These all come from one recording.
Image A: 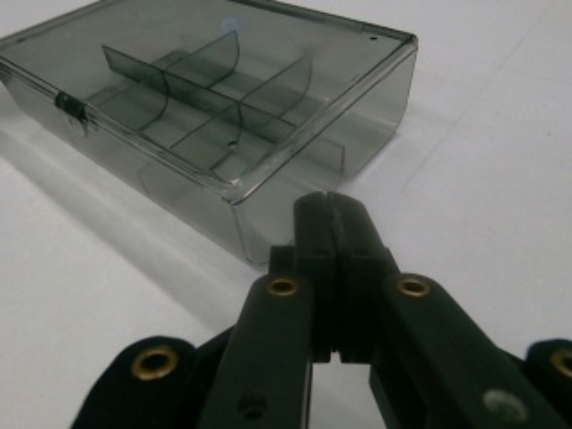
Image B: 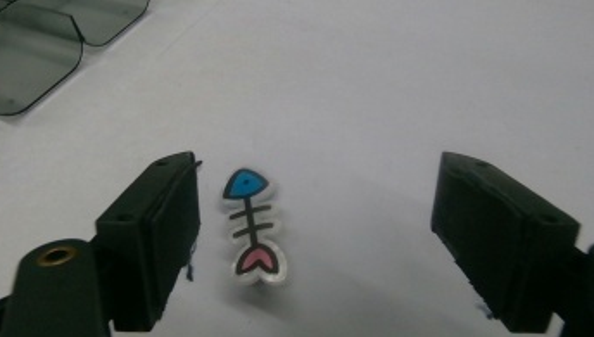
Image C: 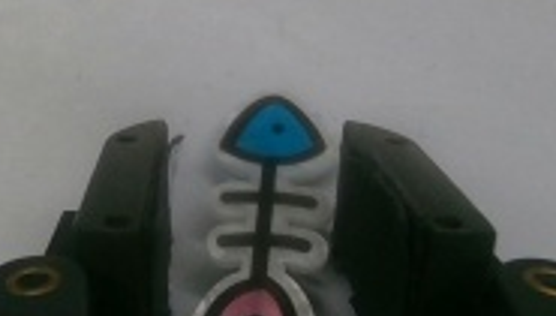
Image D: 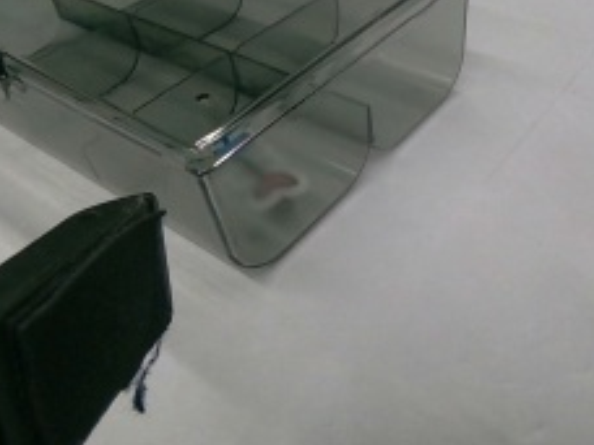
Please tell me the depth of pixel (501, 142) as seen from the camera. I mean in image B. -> 6.4 inches
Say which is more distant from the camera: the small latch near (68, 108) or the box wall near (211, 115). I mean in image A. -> the box wall
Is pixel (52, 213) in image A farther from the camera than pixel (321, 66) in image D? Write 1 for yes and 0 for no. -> 1
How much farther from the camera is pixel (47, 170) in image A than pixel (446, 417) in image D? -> 3.2 inches
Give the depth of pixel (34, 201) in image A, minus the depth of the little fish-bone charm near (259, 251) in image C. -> 4.1 inches
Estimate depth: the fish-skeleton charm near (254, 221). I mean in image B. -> 5.1 inches
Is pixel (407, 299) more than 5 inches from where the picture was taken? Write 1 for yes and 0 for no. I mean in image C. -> 0
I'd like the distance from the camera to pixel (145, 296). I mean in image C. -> 2.7 inches
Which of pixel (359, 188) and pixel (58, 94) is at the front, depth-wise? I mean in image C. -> pixel (359, 188)
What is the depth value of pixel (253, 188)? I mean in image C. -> 3.7 inches
